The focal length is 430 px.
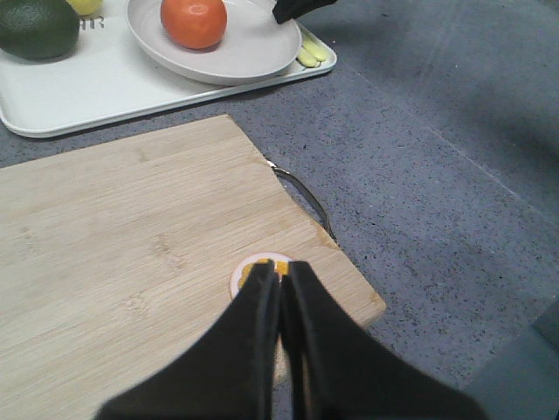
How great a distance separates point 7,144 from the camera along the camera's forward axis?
373mm

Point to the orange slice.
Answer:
(247, 270)

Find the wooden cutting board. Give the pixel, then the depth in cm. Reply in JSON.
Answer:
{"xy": [132, 263], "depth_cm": 29.6}

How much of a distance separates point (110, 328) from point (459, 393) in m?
0.246

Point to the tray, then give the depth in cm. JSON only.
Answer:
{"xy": [97, 87], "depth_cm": 44.3}

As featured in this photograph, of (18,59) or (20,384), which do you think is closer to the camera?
(20,384)

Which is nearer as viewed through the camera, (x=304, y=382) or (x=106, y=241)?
(x=304, y=382)

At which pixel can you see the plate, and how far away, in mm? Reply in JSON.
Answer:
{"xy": [245, 52], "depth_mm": 538}

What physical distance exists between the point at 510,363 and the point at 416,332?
0.069 m

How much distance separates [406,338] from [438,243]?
0.330 ft

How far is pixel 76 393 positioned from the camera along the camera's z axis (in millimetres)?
237

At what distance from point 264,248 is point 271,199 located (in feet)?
0.165

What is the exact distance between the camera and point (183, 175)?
361 mm

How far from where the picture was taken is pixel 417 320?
0.318 m

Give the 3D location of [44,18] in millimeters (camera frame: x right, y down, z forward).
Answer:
(-229, -167, 421)

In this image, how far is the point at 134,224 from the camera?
1.048ft

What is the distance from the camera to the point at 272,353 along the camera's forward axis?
9.5cm

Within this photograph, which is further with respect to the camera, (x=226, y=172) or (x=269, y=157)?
(x=269, y=157)

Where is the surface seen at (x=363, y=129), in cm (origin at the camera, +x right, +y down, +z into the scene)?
(9.2, -6.7, 47.3)

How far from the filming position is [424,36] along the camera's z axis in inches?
26.20

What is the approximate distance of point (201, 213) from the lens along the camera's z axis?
335mm
